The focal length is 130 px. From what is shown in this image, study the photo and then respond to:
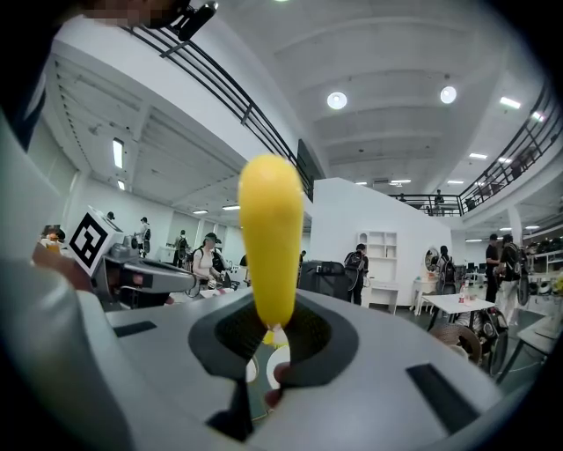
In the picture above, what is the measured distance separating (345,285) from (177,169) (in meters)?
3.835

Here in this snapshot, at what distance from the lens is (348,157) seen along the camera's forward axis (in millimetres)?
5851

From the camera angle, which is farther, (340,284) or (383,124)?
(383,124)

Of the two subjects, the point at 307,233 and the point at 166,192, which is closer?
the point at 166,192

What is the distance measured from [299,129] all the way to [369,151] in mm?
3842

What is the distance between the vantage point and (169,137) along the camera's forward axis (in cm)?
152.6

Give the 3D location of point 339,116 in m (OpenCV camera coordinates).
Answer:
(2.181, -3.920, 3.927)

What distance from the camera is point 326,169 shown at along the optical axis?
6.111 m

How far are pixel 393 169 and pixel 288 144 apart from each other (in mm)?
6233

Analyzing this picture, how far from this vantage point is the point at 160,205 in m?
4.600

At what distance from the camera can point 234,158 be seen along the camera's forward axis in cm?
174.6

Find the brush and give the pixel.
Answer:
(272, 232)

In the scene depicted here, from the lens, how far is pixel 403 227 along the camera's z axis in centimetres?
261.7

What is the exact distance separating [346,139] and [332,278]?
19.292 ft

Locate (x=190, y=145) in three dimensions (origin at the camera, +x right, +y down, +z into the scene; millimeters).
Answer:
(-1476, -1262, 1766)

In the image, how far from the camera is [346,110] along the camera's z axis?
142.09 inches

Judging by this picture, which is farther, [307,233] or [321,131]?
[307,233]

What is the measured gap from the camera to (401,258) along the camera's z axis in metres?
2.463
